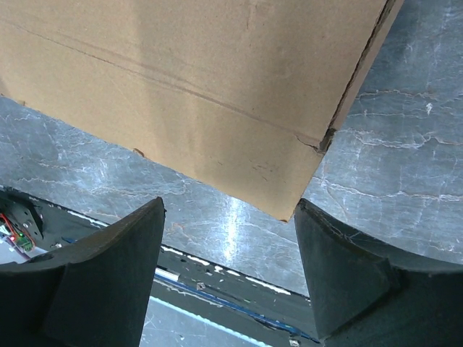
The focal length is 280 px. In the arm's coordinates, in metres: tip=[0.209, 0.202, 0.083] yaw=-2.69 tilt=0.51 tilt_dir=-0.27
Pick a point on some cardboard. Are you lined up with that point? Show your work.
Cardboard: pixel (232, 92)
Spot straight below the gripper: (267, 147)
Error right in the image ≈ 0.002 m
Error up in the image ≈ 0.060 m
Image right, in the arm's axes = (cos(yaw), sin(yaw)) = (cos(-2.69), sin(-2.69)) = (-0.900, -0.436)
Image up, in the arm's axes = (-sin(yaw), cos(yaw)) = (0.436, -0.900)
Move = error right × image right + error up × image up = 0.002 × (-0.900, -0.436) + 0.060 × (0.436, -0.900) = (0.024, -0.055) m
New position = tip + move = (0.209, 0.202) + (0.024, -0.055) = (0.233, 0.147) m
Length of the move = √(0.024² + (-0.055)²) = 0.060 m
Lined up (within 0.02 m)? 0.060 ≥ 0.02, so no
